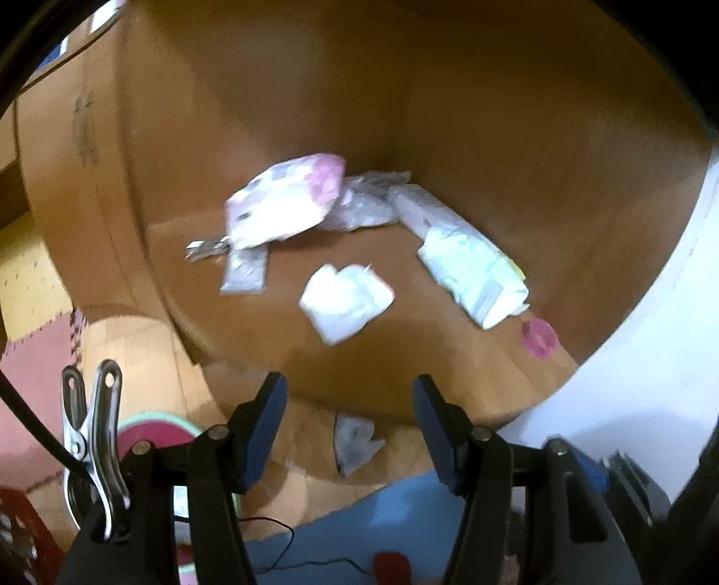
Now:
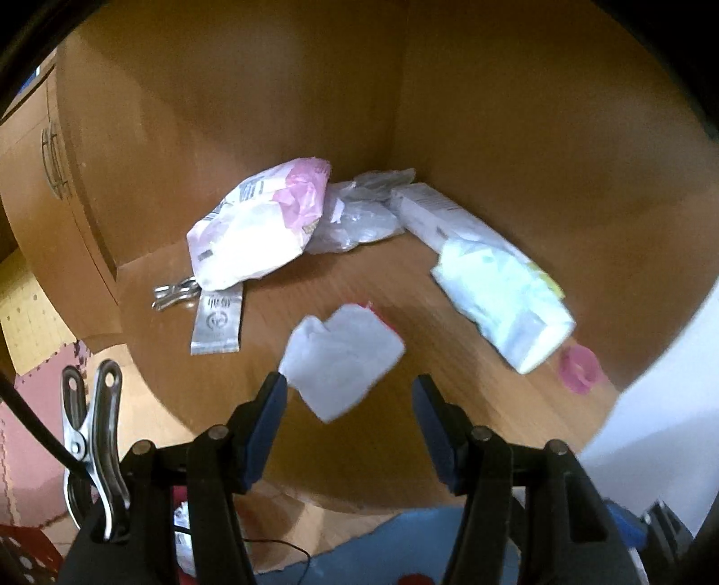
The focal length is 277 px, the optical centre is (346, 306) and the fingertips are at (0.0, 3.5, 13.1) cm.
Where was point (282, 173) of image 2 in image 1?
[309, 163]
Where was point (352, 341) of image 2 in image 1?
[354, 289]
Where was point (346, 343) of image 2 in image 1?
[350, 289]
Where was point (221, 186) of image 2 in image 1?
[249, 169]
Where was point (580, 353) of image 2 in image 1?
[540, 326]
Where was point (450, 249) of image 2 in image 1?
[433, 234]
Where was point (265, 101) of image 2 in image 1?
[295, 102]
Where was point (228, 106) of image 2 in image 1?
[265, 103]
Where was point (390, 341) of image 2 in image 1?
[383, 292]
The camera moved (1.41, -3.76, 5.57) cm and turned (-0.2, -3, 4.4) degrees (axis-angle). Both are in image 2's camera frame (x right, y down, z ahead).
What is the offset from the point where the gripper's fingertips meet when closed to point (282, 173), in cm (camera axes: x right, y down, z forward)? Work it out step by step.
Match in image 1: (309, 163)
Lens distortion: large, but it has little effect on this depth
With the camera's turn undone = (309, 163) rotated by (0.2, 3, -4.4) degrees = (313, 165)
Shift in x = 313 - 282 = 31 px
Pixels from centre = 313 - 346 = -33 px
Depth = (focal length * move right - pixels from centre * move ahead) / shift = (277 * 1.41 - (-33) * 5.57) / 31 = (390.57 - (-183.81)) / 31 = 574.38 / 31 = 18.5 cm
Right of the camera: about -4.8 cm
Down from the camera: about -9.8 cm
Offset = (right, down, depth) - fingertips = (-4.8, -9.8, 18.5) - (0.0, 3.5, 13.1) = (-4.8, -13.3, 5.4) cm
Between the fingers? no
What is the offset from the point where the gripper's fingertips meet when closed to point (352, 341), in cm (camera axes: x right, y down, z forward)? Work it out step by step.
Match in image 1: (354, 289)
Lens distortion: small
With the camera's turn undone = (354, 289) rotated by (0.2, 3, -4.4) degrees = (367, 287)
Shift in y = 287 - 341 = -54 px
Pixels from centre = 287 - 306 = -19 px
Depth = (focal length * move down - pixels from centre * move ahead) / shift = (277 * (-3.76) - (-19) * 5.57) / (-54) = (-1041.52 - (-105.83)) / (-54) = -935.69 / (-54) = 17.3 cm
Right of the camera = (x - centre x) * depth / focal length = (352 - 346) * 17.3 / 277 = 0.4 cm
Down from the camera = (y - centre y) * depth / focal length = (341 - 306) * 17.3 / 277 = 2.2 cm
Offset = (right, down, depth) - fingertips = (0.4, 2.2, 17.3) - (0.0, 3.5, 13.1) = (0.4, -1.3, 4.2) cm
Between the fingers? no
